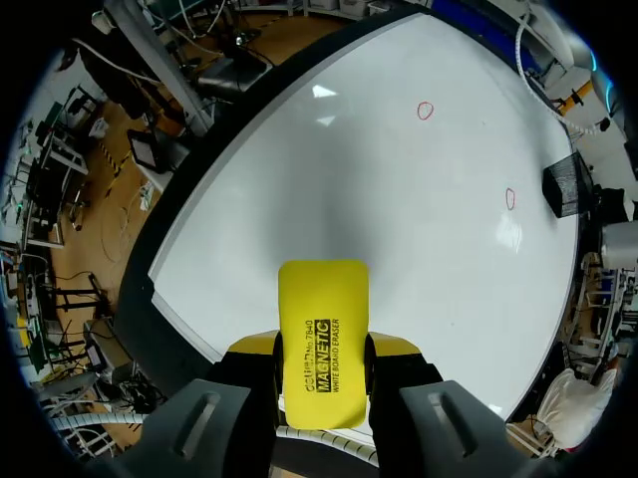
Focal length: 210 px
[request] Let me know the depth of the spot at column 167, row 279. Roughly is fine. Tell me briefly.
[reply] Depth: 0.18 m.
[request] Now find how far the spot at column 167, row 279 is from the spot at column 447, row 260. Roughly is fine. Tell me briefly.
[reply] Looks like 0.30 m.
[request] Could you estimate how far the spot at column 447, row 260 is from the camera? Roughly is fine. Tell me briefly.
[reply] 0.19 m or so.
